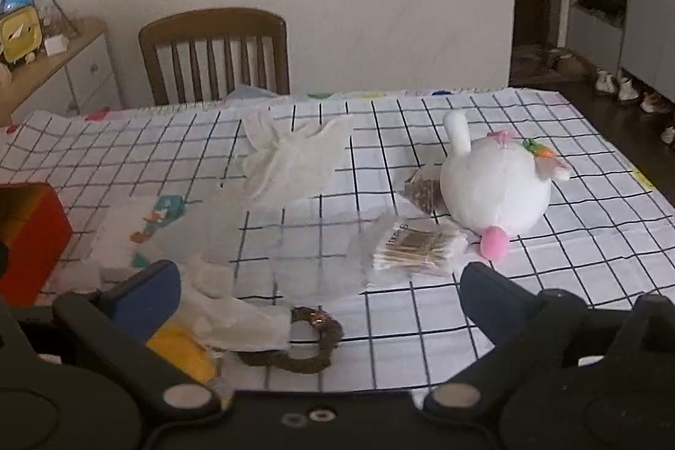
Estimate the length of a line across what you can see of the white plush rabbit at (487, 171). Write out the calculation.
True size: about 9.5 cm
Edges: (449, 214), (518, 138)
Size in the image = sqrt((518 - 449)^2 + (214 - 138)^2) = 103 px
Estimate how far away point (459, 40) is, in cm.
136.9
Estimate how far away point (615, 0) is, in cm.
234.6
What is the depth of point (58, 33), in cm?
113.2
